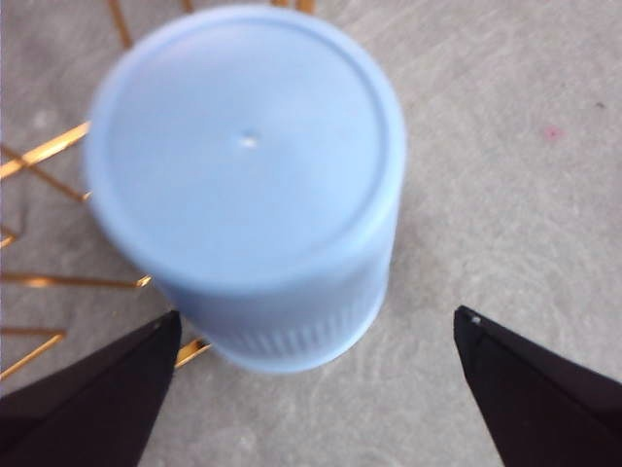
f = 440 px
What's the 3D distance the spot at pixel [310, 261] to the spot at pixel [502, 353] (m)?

Roughly 0.06 m.

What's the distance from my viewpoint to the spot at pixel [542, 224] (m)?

Roughly 0.24 m.

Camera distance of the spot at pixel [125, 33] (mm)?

Roughly 244 mm.

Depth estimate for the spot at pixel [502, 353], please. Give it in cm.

Roughly 10 cm.

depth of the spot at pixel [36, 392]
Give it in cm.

Roughly 8 cm.

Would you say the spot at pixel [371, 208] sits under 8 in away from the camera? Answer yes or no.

Yes.

